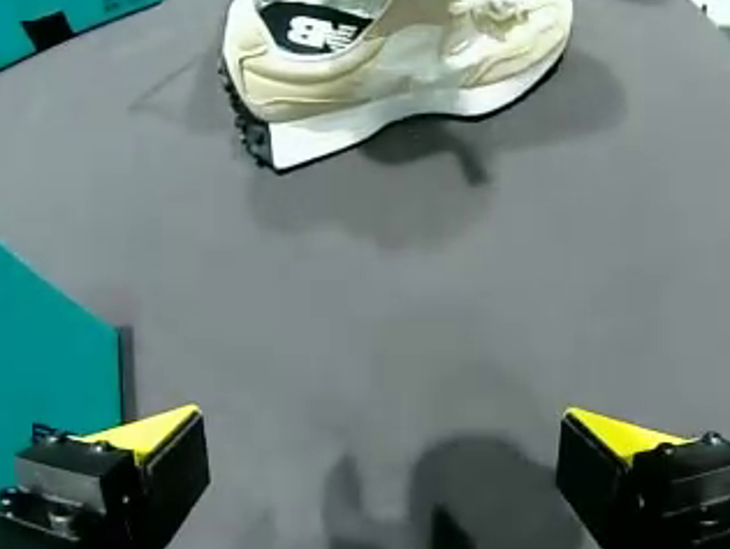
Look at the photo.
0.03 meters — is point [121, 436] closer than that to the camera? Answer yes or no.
no
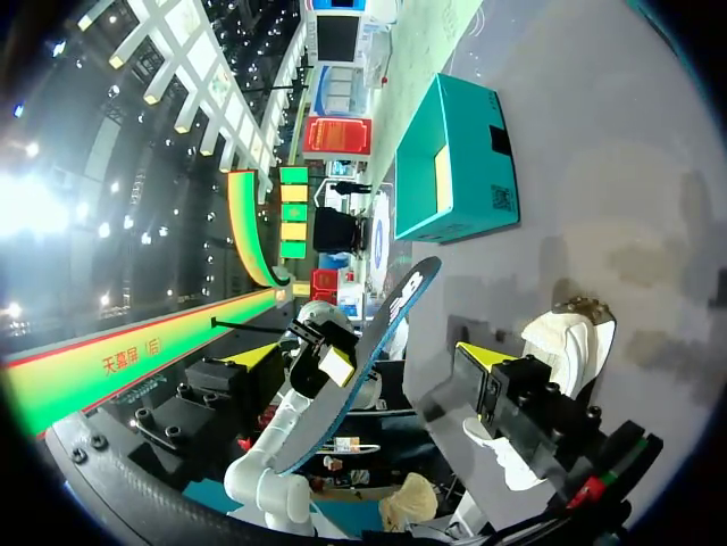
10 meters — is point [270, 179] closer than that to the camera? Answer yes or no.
yes
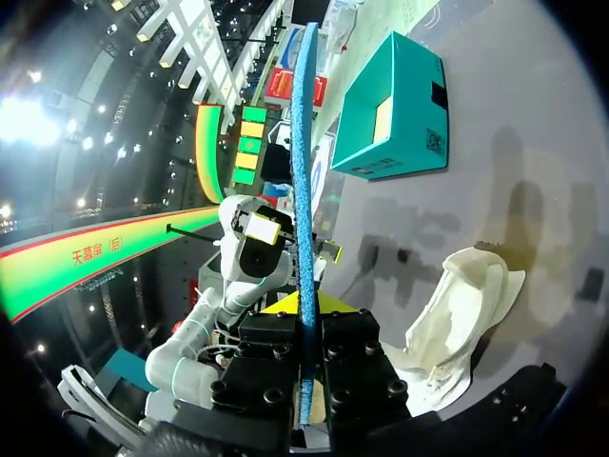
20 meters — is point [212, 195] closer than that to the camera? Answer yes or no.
yes
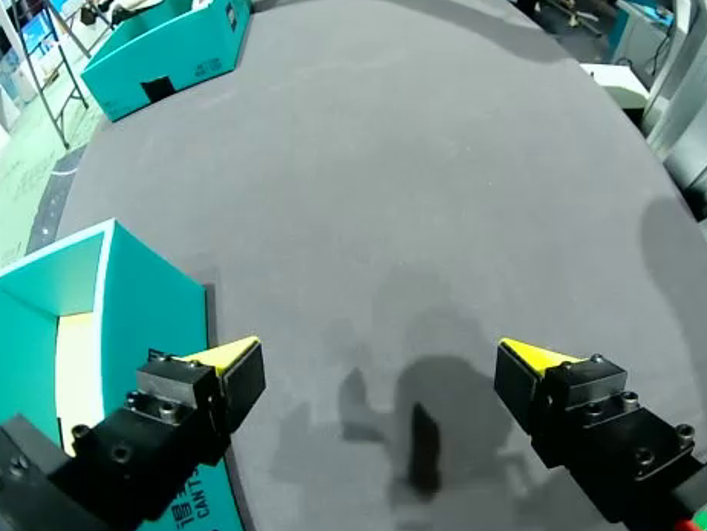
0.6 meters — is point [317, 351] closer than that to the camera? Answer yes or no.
yes
